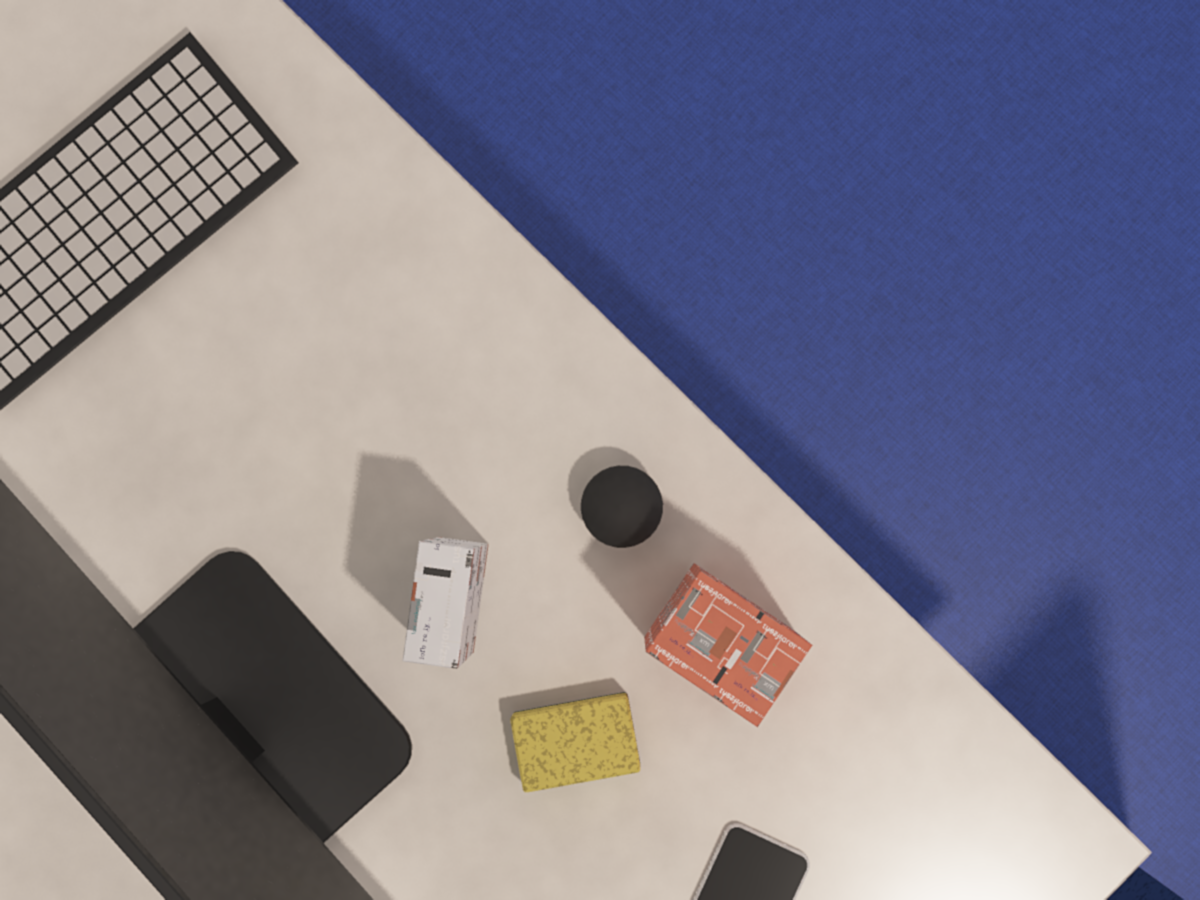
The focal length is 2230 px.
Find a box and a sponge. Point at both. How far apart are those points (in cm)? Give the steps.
Box: at (725, 645), depth ≈ 153.9 cm
Sponge: at (575, 742), depth ≈ 167.4 cm
Gap in the image plane ≈ 13.5 cm
Depth gap = 167.4 - 153.9 = 13.5 cm
Straight-line distance = √(gap in the image plane² + depth gap²) = √(13.5² + 13.5²) = 19.1 cm
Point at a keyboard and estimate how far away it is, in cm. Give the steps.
Position in the image: (124, 205)
Edge pixels: (40, 155), (149, 286)
Size in the image = √((149 - 40)² + (286 - 155)²) = 170 px
Actual size ≈ 13.2 cm
Distance from the camera = focal length × actual size / size in the image = 2230 × 13.2 / 170 = 173.2 cm
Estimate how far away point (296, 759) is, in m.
1.70
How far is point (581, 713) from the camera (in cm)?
167.4
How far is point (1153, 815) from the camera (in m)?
2.38
